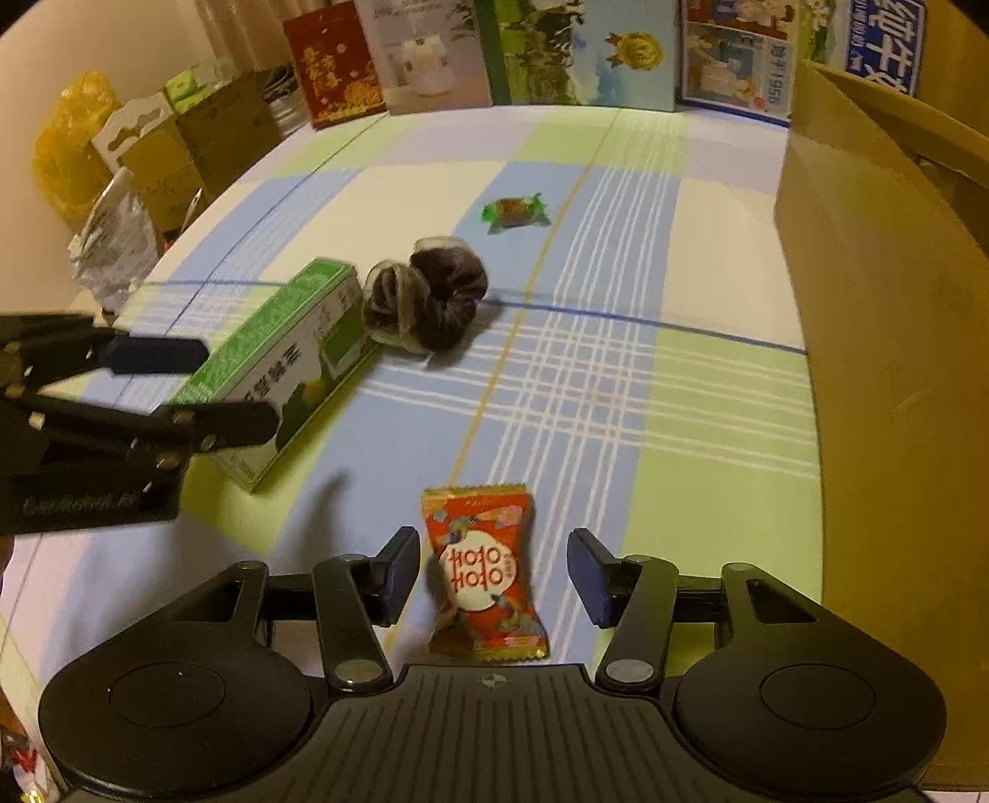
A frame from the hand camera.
<question>how wide the scrunchie is (cm)? Answer in JSON.</question>
<answer>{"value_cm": 6.3}</answer>
<question>Identify the one closer to the camera: the red snack packet at (x=486, y=620) or the cardboard box at (x=293, y=353). Answer in JSON.</question>
<answer>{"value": "red snack packet"}</answer>
